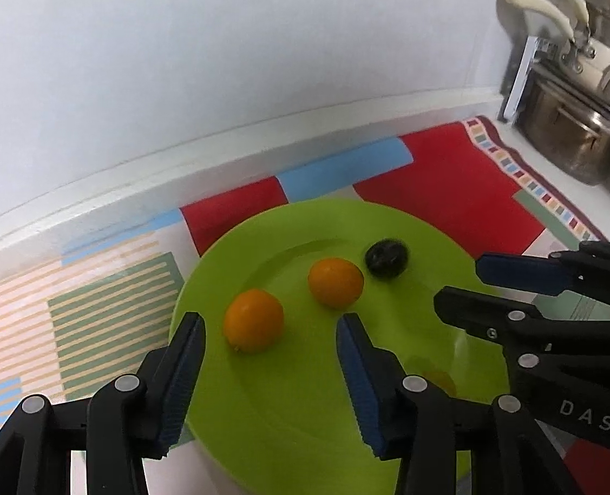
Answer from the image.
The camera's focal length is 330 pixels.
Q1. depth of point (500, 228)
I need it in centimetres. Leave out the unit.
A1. 28.7

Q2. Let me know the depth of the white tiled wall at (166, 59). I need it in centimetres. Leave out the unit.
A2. 17.9

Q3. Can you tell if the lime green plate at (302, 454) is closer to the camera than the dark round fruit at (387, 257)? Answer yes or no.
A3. Yes.

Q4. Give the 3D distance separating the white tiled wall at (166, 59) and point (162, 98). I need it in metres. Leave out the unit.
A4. 0.029

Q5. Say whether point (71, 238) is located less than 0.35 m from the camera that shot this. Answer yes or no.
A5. Yes.

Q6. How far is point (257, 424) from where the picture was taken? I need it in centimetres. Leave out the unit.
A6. 15.5

